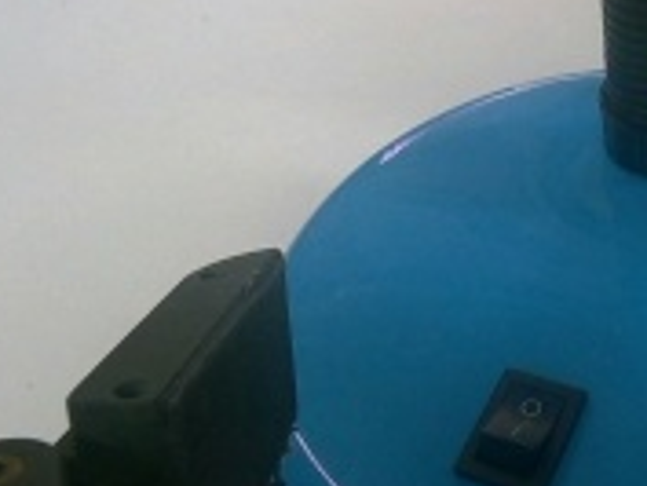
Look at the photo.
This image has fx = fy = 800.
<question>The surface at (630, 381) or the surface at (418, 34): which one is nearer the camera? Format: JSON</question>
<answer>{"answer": "surface at (630, 381)"}</answer>
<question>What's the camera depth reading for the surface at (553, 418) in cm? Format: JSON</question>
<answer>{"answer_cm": 12.3}</answer>
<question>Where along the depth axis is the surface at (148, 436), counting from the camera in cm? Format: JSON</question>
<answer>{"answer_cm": 7.3}</answer>
